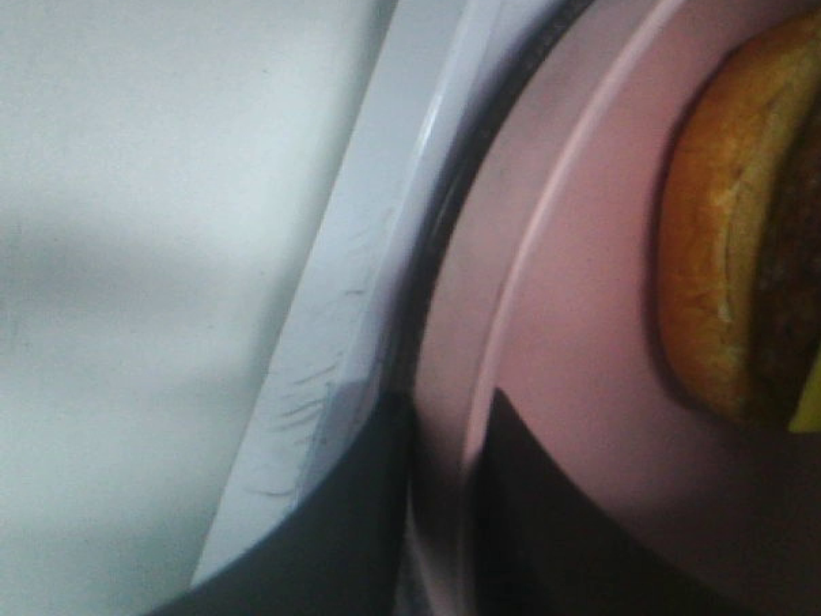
Compute the lateral displacement of the burger at (719, 264) from the center of the fingertips.

Centering the tool tip on the burger at (719, 264) calls for a sideways translation of 6.1cm right.

How far is the burger at (719, 264) from me, looking through this camera?

From the viewpoint of this photo, the burger at (719, 264) is 14.5cm away.

